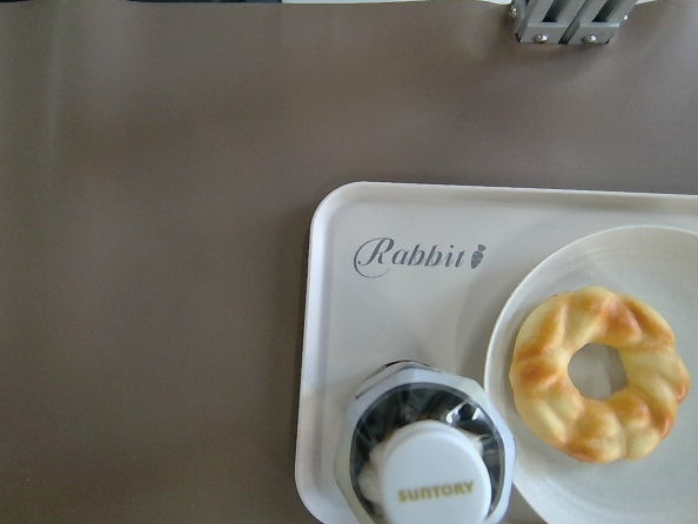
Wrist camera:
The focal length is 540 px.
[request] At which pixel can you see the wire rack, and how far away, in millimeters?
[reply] No wire rack visible
